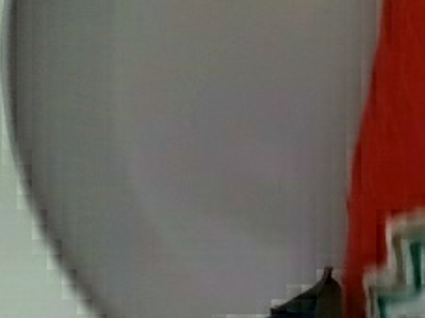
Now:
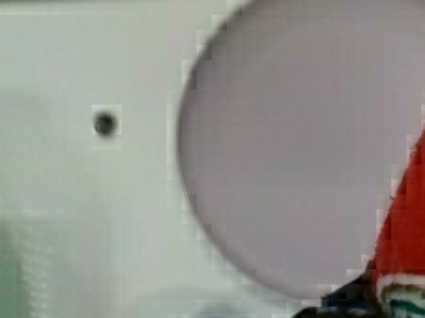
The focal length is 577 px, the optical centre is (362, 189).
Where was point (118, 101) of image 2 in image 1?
out of view
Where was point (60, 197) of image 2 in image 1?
out of view
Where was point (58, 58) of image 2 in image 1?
out of view
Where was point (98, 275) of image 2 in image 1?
out of view
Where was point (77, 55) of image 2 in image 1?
out of view
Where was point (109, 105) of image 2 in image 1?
out of view
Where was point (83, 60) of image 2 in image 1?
out of view
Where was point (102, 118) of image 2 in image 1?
out of view
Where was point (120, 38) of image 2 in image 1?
out of view
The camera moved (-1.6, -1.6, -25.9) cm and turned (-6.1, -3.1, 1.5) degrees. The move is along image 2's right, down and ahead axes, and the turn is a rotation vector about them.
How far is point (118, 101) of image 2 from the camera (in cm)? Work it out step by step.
Same point in image 1: out of view, so can't triangulate
Depth by eye ≈ 43.5 cm
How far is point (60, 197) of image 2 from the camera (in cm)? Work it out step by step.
Same point in image 1: out of view, so can't triangulate
Depth by eye ≈ 43.5 cm
